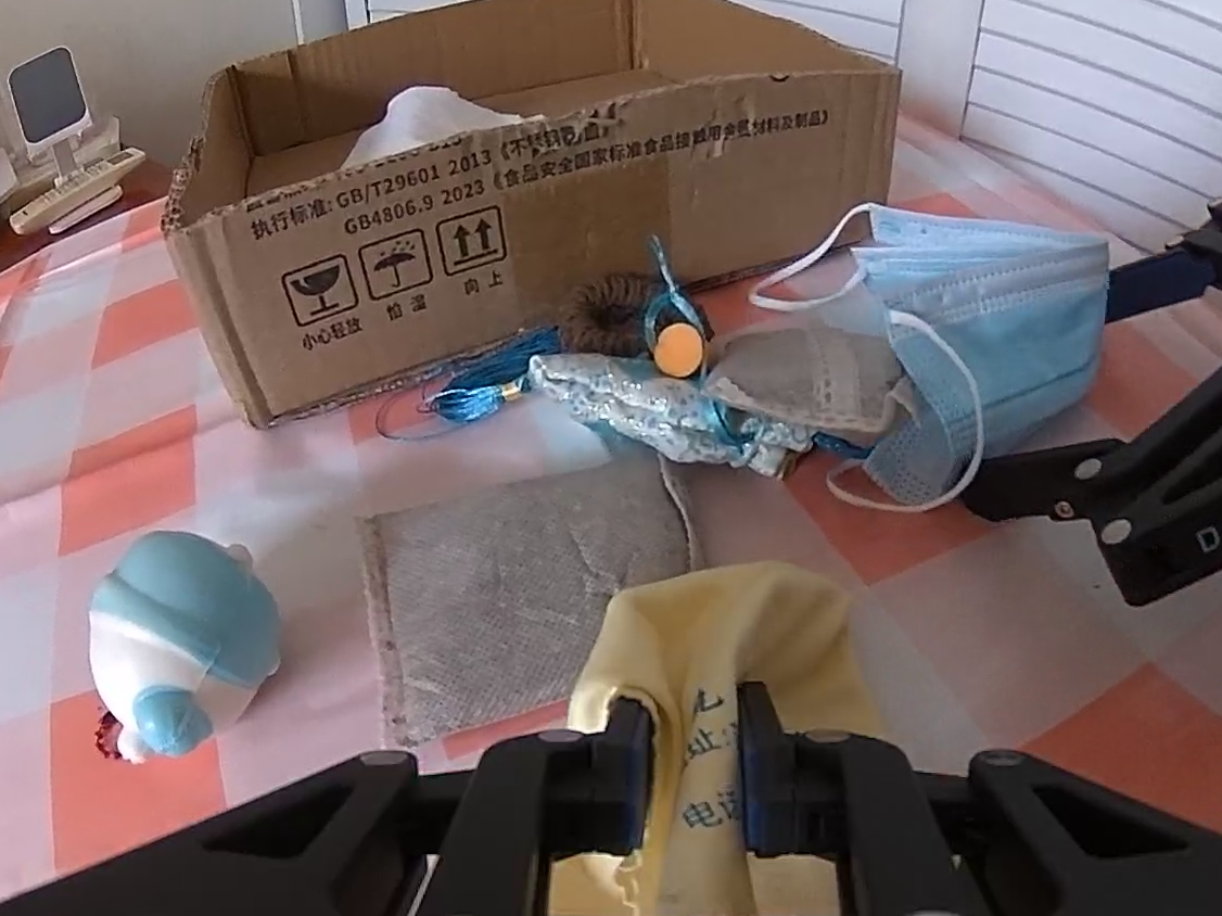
If the face mask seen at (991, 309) were dragged vertically to the bottom of the photo, would the bottom-left quarter contain it? -> no
Which is horizontally closer to the image's right edge, the face mask or the grey pouch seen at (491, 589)? -> the face mask
